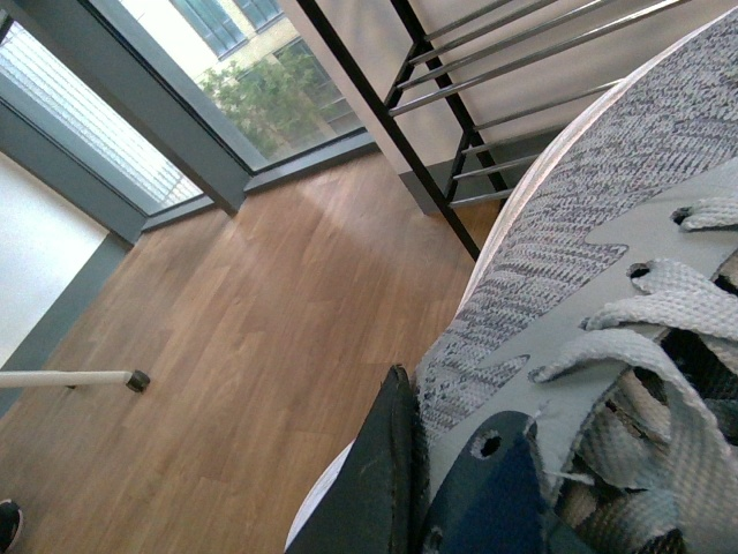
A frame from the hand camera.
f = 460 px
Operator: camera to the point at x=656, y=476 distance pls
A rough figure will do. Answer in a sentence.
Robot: Seen from the camera, the point at x=656, y=476 lies at a depth of 3 inches.
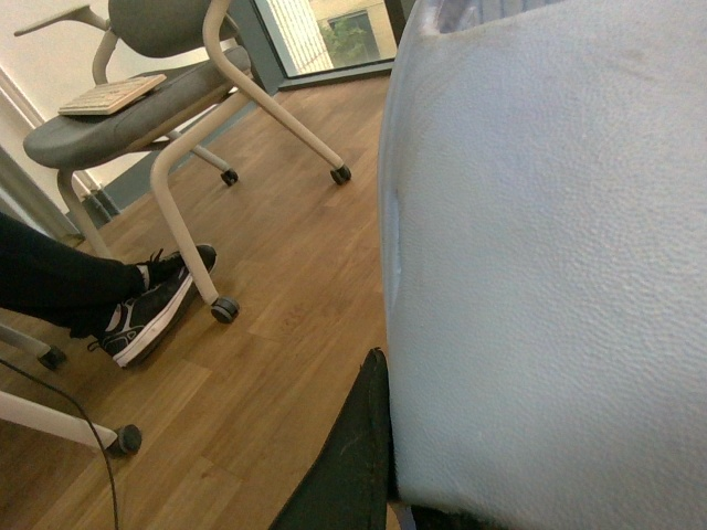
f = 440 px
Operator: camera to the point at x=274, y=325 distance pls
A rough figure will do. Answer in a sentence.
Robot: Seen from the camera, the point at x=274, y=325 lies at a depth of 36 inches.
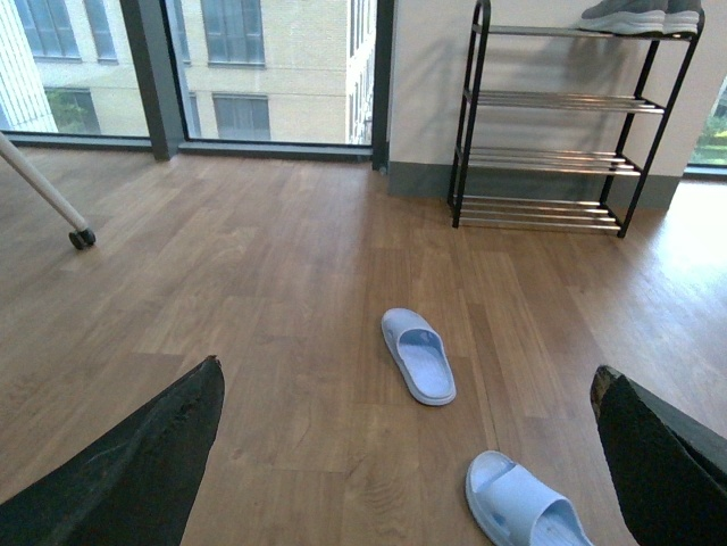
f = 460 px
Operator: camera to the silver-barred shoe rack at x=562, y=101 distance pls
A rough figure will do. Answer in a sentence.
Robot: Seen from the camera, the silver-barred shoe rack at x=562, y=101 lies at a depth of 49 inches.
